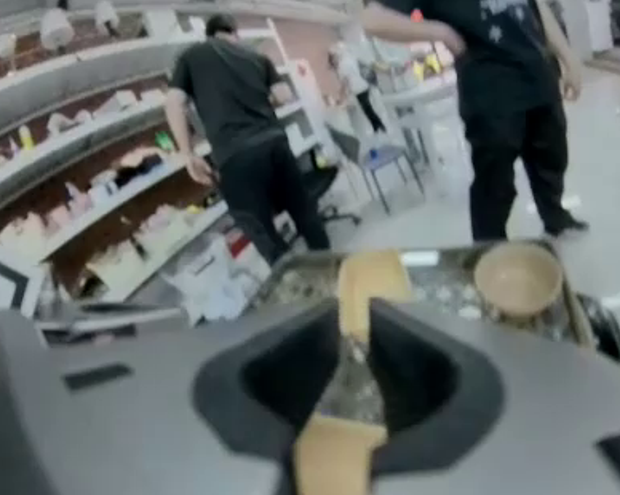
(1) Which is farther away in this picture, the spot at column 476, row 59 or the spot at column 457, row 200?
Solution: spot at column 457, row 200
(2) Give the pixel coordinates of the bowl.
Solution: column 518, row 280
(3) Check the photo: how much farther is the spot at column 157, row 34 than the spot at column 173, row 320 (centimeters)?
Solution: 99.1
